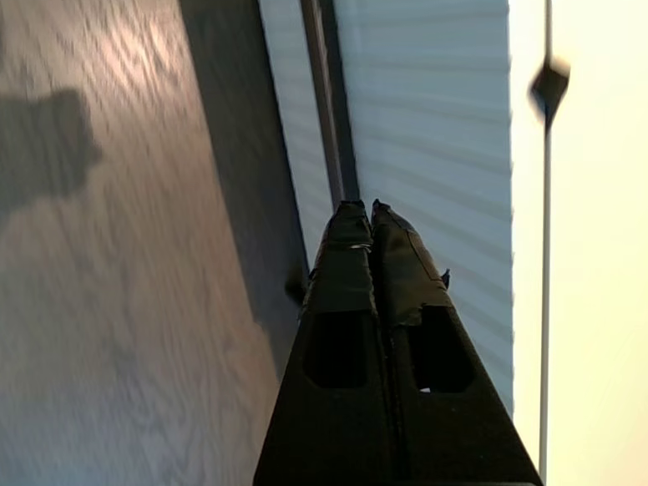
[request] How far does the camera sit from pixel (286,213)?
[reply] 0.662 m
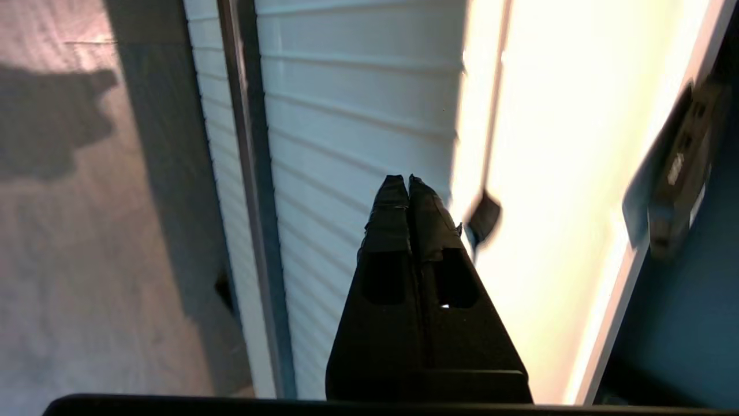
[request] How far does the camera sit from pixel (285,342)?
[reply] 0.302 m
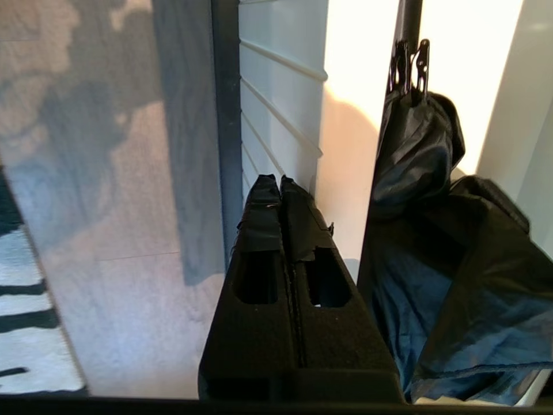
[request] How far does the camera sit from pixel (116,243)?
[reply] 0.553 m
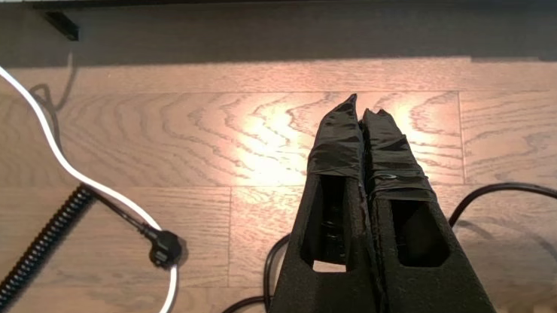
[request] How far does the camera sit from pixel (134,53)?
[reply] 0.692 m
